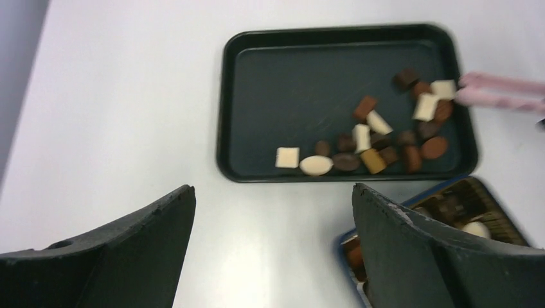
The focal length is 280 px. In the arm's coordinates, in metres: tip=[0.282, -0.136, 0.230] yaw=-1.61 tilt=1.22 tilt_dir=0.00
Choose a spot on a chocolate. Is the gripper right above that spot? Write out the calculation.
Chocolate: at (434, 147)
Going straight down, the gripper lands at: (295, 225)
Gap right in the image: about 0.185 m
Gap up in the image: about 0.094 m
Image right, in the arm's axes = (cos(yaw), sin(yaw)) = (cos(-1.61), sin(-1.61)) = (-0.039, -0.999)
Image up, in the arm's axes = (-sin(yaw), cos(yaw)) = (0.999, -0.039)
Move = gap right * image right + gap up * image up = 0.185 * (-0.039, -0.999) + 0.094 * (0.999, -0.039) = (0.087, -0.188) m
Target = tip + move = (0.282, -0.136) + (0.087, -0.188) = (0.369, -0.324) m
Distance to move = sqrt(0.087^2 + (-0.188)^2) = 0.207 m
Lined up (within 0.02 m)? 0.207 >= 0.02, so no
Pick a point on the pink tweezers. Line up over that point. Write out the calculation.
Pink tweezers: at (475, 81)
Going straight down, the gripper lands at: (295, 225)
Gap right in the image: about 0.206 m
Gap up in the image: about 0.139 m
Image right, in the arm's axes = (cos(yaw), sin(yaw)) = (cos(-1.61), sin(-1.61)) = (-0.039, -0.999)
Image up, in the arm's axes = (-sin(yaw), cos(yaw)) = (0.999, -0.039)
Move = gap right * image right + gap up * image up = 0.206 * (-0.039, -0.999) + 0.139 * (0.999, -0.039) = (0.131, -0.211) m
Target = tip + move = (0.282, -0.136) + (0.131, -0.211) = (0.413, -0.347) m
Distance to move = sqrt(0.131^2 + (-0.211)^2) = 0.248 m
Already lined up (within 0.02 m)? 0.248 >= 0.02, so no
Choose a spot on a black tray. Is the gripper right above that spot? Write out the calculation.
Black tray: at (299, 76)
Going straight down, the gripper lands at: (295, 225)
Gap right in the image: about 0.015 m
Gap up in the image: about 0.223 m
Image right, in the arm's axes = (cos(yaw), sin(yaw)) = (cos(-1.61), sin(-1.61)) = (-0.039, -0.999)
Image up, in the arm's axes = (-sin(yaw), cos(yaw)) = (0.999, -0.039)
Move = gap right * image right + gap up * image up = 0.015 * (-0.039, -0.999) + 0.223 * (0.999, -0.039) = (0.222, -0.024) m
Target = tip + move = (0.282, -0.136) + (0.222, -0.024) = (0.504, -0.160) m
Distance to move = sqrt(0.222^2 + (-0.024)^2) = 0.223 m
Lined up (within 0.02 m)? 0.223 >= 0.02, so no
